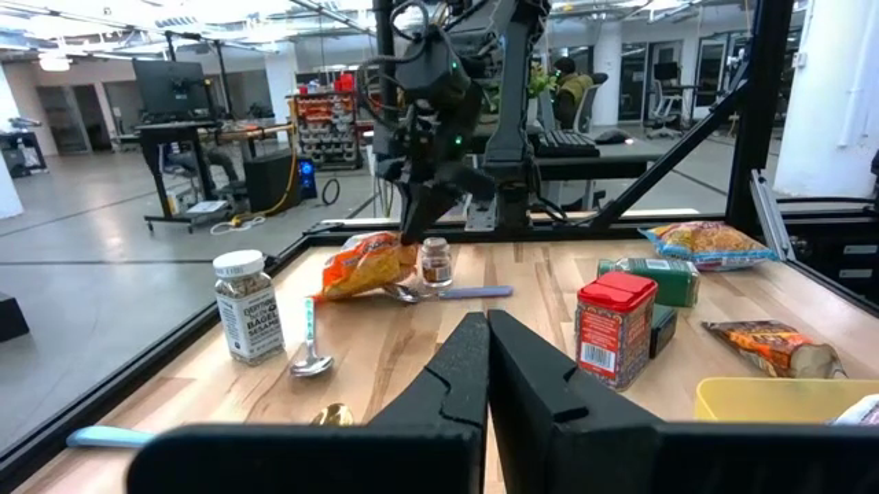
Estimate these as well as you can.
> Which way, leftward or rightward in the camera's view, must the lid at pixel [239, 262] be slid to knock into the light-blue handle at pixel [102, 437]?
leftward
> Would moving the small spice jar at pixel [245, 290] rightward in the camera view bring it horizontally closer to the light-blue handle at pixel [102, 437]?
no
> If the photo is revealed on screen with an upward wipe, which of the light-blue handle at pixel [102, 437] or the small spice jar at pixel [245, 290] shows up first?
the light-blue handle
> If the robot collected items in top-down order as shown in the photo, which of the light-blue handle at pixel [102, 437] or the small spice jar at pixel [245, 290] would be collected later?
the light-blue handle
